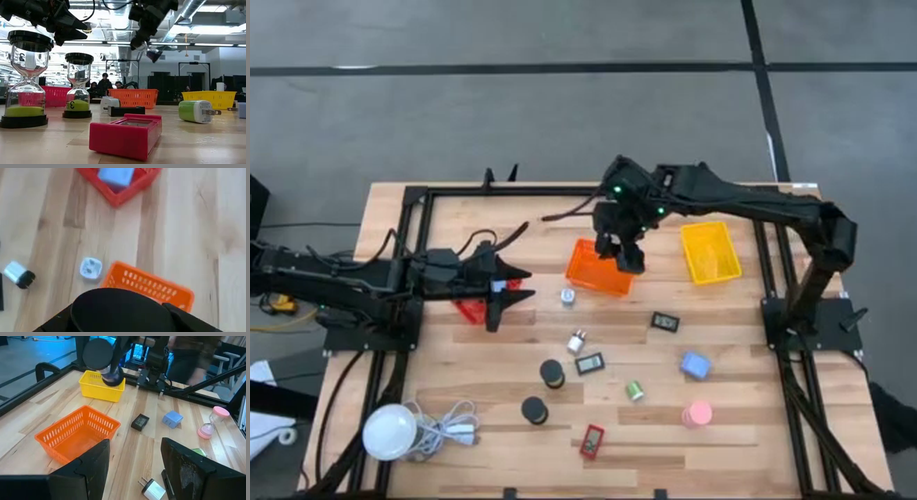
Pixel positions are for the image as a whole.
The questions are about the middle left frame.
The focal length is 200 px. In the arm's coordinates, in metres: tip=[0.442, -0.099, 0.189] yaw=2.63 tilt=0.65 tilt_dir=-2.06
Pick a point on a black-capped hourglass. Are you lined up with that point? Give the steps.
Black-capped hourglass: at (123, 326)
Spot straight below the gripper: (121, 311)
Offset right in the image ~ 0.000 m
Offset up in the image ~ -0.009 m
Image right, in the arm's axes = (cos(yaw), sin(yaw)) = (cos(2.63), sin(2.63)) = (-0.872, 0.490)
Image up, in the arm's axes = (-sin(yaw), cos(yaw)) = (-0.490, -0.872)
Move = offset right * image right + offset up * image up = 0.000 * (-0.872, 0.490) + (-0.009) * (-0.490, -0.872) = (0.004, 0.008) m
Goal = tip + move = (0.442, -0.099) + (0.004, 0.008) = (0.446, -0.091) m
Distance to move = sqrt(0.004**2 + 0.008**2) = 0.009 m
Lined up (within 0.02 m)? 0.009 < 0.02, so yes
